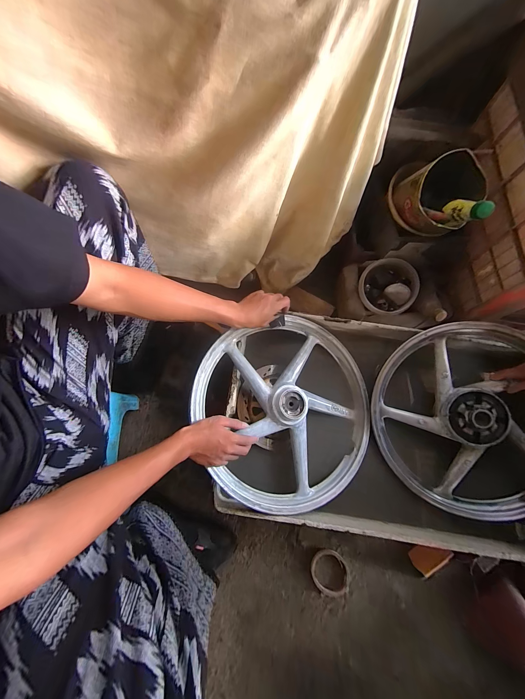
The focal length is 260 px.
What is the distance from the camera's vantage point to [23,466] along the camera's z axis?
1.125 ft

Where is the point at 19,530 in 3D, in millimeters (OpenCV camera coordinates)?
(-239, 178, 254)

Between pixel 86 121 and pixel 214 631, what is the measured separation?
97.4cm

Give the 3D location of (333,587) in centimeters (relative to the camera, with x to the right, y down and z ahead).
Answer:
(15.8, 53.0, 57.5)

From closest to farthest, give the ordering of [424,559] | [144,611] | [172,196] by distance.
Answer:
1. [144,611]
2. [172,196]
3. [424,559]

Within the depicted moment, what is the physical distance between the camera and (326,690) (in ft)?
1.72

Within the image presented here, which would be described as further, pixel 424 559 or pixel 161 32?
pixel 424 559

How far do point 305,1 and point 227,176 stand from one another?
0.21m

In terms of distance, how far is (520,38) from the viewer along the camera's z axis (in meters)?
0.56

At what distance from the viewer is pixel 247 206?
51.7 cm

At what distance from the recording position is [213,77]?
354mm

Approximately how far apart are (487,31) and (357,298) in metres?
0.63

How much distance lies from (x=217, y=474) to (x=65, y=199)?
1.736 ft

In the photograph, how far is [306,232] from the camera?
2.077 ft

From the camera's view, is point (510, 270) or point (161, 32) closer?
point (161, 32)

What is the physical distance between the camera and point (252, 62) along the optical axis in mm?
349

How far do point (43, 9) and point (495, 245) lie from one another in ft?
2.92

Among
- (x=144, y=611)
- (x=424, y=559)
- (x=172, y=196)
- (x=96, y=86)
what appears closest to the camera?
(x=144, y=611)

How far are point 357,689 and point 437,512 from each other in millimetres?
393

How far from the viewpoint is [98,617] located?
11.40 inches

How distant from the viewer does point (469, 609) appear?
560 millimetres

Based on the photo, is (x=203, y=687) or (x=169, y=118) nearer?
(x=203, y=687)

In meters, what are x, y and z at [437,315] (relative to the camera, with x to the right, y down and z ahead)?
(0.439, -0.086, 0.648)
